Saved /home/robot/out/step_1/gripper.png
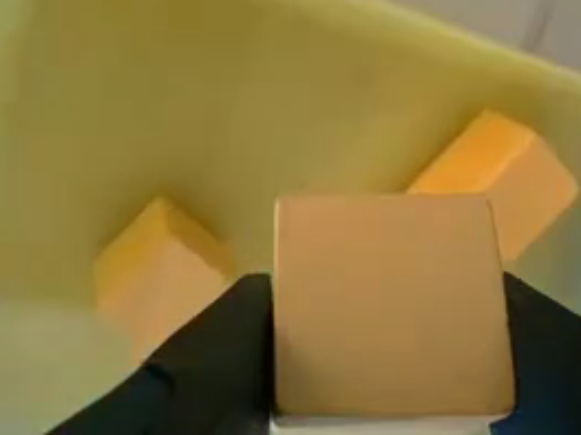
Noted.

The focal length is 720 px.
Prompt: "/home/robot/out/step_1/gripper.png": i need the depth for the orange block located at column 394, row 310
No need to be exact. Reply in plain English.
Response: Close to 4 inches.

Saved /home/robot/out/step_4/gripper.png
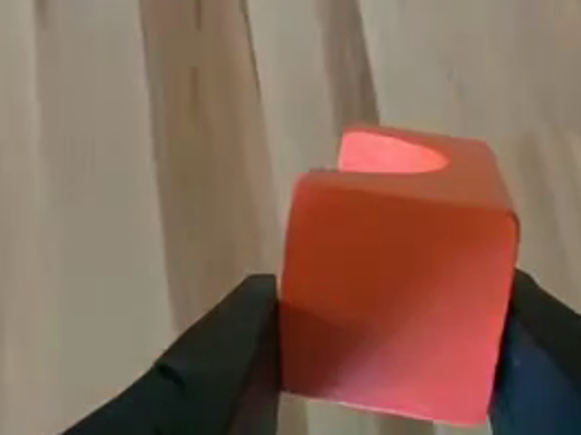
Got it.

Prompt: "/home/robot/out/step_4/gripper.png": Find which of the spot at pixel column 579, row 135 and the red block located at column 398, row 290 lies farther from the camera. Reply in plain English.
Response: the spot at pixel column 579, row 135

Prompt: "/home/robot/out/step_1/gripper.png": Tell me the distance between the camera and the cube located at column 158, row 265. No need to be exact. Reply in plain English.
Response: Roughly 8 inches.

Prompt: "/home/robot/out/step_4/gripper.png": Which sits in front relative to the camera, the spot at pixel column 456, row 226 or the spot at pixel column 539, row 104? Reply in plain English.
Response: The spot at pixel column 456, row 226, I think.

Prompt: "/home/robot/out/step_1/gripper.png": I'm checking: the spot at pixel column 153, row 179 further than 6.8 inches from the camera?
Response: yes

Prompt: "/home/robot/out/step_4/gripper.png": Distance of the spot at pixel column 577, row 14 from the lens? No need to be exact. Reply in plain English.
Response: Estimated at 11 inches.

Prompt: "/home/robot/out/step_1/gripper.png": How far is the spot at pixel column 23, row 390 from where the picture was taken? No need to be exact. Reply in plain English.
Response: Roughly 9 inches from the viewpoint.

